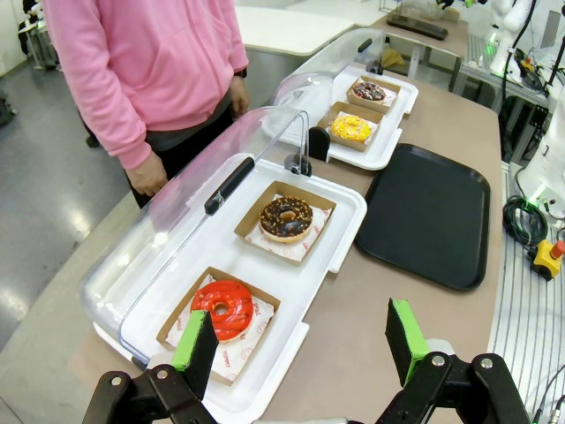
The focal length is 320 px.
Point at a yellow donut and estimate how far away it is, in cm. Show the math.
Location: (350, 127)
Edge pixels: (332, 123), (370, 131)
Span in the image = sqrt((370 - 332)^2 + (131 - 123)^2) = 39 px
True span ≈ 9.2 cm
Distance = focal length * true span / span in the image = 320 * 9.2 / 39 = 75.5 cm
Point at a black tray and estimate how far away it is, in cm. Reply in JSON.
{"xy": [425, 225], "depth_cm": 58.0}
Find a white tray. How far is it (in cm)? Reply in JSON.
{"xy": [214, 246], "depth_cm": 54.7}
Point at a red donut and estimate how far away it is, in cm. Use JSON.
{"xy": [224, 295], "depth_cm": 45.1}
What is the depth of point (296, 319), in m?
0.46
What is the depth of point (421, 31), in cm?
132.5
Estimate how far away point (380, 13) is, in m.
1.59
